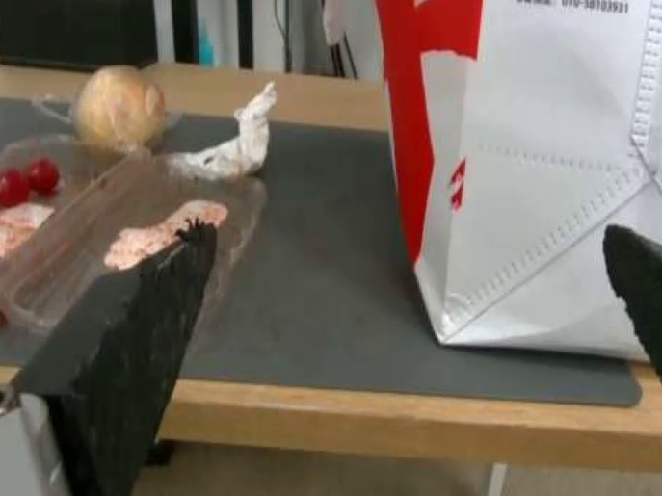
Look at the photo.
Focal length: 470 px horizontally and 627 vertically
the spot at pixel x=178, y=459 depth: 121.0 centimeters.
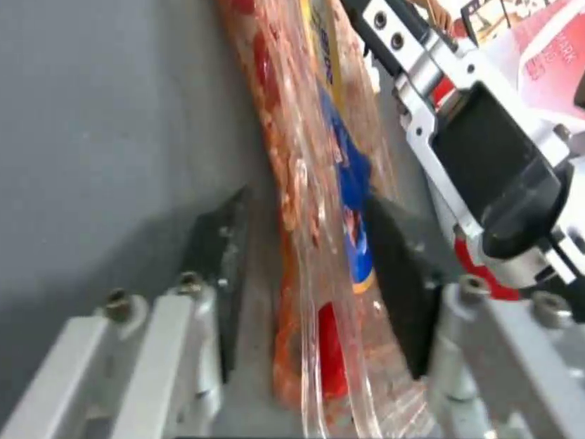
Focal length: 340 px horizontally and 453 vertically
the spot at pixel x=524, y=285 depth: 14.9 centimeters.
